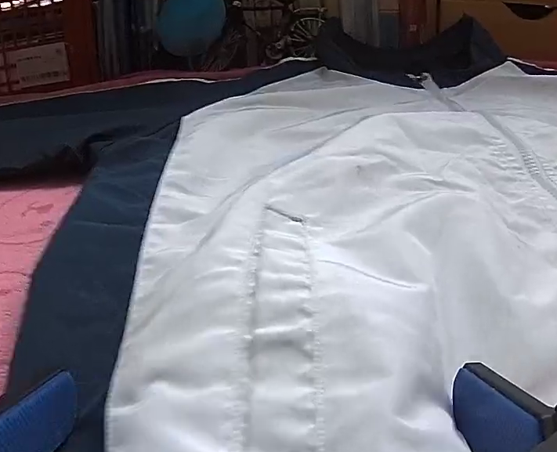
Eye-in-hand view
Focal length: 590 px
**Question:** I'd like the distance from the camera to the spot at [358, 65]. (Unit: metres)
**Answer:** Roughly 0.505 m.

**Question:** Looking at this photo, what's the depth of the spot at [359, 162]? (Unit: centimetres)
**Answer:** About 27.3 cm.

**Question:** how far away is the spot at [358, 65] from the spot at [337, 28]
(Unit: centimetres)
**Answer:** Looks like 5.7 cm.

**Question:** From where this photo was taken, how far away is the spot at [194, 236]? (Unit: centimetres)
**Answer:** Approximately 20.5 cm.

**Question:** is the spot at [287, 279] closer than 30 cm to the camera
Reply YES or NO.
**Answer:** YES

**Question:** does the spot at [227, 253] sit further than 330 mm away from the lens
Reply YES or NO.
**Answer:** NO

